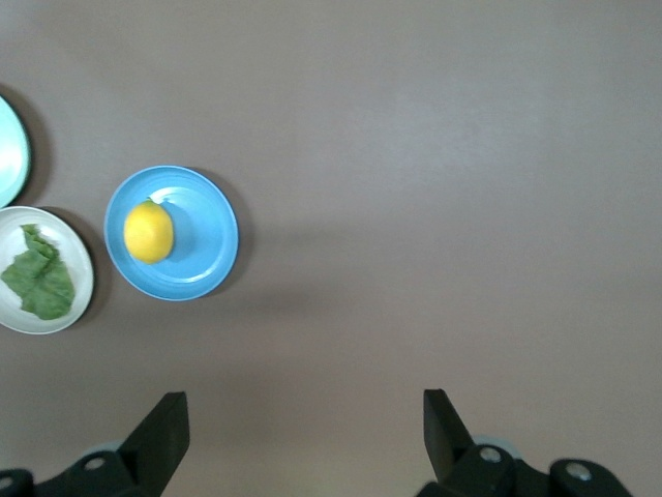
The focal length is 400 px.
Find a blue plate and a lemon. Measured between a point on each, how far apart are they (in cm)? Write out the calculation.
Blue plate: pixel (199, 263), depth ≈ 59.5 cm
Lemon: pixel (148, 225), depth ≈ 54.2 cm
Offset in the image plane ≈ 7.5 cm
Depth offset = 59.5 − 54.2 = 5.3 cm
Total distance = √(offset in the image plane² + depth offset²) = √(7.5² + 5.3²) = 9.2 cm
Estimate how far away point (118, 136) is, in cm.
58.3
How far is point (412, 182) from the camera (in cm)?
56.3
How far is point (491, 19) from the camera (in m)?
0.52
